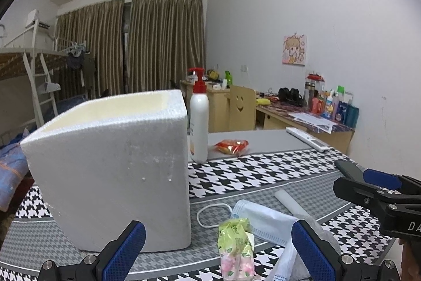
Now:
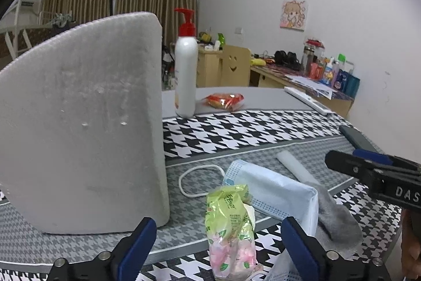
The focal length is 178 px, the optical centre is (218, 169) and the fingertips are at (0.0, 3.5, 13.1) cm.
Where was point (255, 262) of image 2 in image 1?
[254, 273]
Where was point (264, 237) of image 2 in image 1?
[261, 256]
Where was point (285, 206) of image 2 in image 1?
[277, 233]
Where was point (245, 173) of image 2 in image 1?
[247, 210]
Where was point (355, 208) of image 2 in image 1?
[342, 233]
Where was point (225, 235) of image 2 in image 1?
[231, 251]
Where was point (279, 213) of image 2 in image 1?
[273, 238]
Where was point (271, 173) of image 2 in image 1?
[266, 209]
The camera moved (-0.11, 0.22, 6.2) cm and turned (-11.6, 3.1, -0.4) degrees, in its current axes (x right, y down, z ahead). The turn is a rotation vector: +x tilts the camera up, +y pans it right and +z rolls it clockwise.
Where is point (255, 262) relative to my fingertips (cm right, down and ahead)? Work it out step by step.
Same point in image 1: (254, 273)
Lens distortion: too large to triangulate
Depth ≈ 12.7 cm
Right of the camera ≈ 3.0 cm
Down from the camera ≈ 7.5 cm
Offset = (right, down, depth) − fingertips = (3.0, 7.5, 12.7) − (0.0, 3.5, 13.1) = (3.0, 4.0, -0.4) cm
Between the fingers? no
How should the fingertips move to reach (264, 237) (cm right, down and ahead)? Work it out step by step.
Same point in image 1: (261, 256)
Lens distortion: too large to triangulate
Depth ≈ 15.3 cm
Right of the camera ≈ 4.3 cm
Down from the camera ≈ 6.3 cm
Offset = (right, down, depth) − fingertips = (4.3, 6.3, 15.3) − (0.0, 3.5, 13.1) = (4.3, 2.8, 2.2) cm
Between the fingers? no
